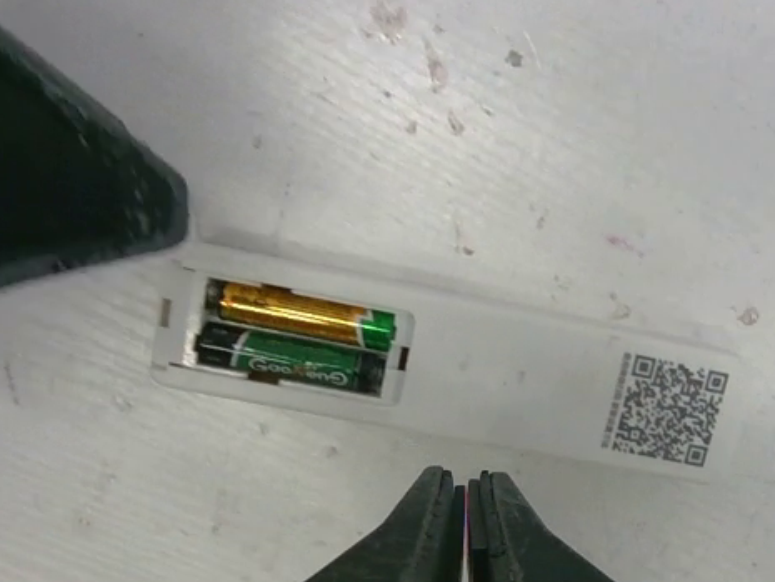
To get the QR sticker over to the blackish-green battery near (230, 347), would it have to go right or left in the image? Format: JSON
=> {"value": "left"}
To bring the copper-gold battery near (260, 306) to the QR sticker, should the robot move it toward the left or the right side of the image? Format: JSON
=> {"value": "right"}
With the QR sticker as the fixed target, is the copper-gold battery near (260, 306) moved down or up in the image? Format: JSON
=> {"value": "down"}
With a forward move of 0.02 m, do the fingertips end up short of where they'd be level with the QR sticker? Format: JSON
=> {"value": true}
